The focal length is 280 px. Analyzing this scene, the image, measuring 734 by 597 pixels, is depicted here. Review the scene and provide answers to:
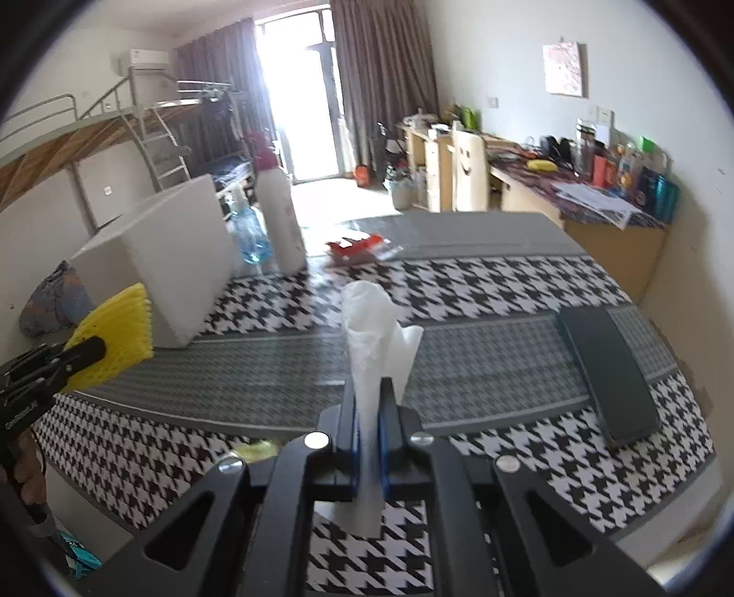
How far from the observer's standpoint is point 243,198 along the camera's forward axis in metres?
0.370

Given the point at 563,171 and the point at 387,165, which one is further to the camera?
the point at 387,165

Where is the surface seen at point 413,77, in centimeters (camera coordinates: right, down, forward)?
(57.6, -295.1, 258.4)

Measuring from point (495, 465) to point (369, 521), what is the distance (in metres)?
0.064

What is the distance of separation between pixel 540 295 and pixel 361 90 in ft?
11.987

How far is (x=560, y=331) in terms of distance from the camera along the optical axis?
24.6cm

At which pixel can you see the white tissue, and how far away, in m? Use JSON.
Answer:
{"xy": [371, 335], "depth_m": 0.135}

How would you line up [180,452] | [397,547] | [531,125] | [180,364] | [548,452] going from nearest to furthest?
[397,547] < [548,452] < [180,452] < [180,364] < [531,125]

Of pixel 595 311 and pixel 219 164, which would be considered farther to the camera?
pixel 219 164

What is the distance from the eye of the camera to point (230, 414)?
0.221 m

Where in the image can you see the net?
(122, 329)

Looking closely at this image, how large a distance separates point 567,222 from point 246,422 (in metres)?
0.682

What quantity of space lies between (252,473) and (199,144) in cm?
444.6

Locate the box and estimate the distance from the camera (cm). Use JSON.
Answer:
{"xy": [169, 256], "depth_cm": 25.6}

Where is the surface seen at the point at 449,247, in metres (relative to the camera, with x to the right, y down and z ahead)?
(0.120, -0.096, 0.393)

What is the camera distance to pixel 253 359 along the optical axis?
270 mm

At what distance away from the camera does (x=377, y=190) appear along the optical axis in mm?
2987

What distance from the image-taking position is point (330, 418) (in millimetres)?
95

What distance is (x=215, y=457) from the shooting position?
0.188 m

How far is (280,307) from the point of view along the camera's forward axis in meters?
0.329
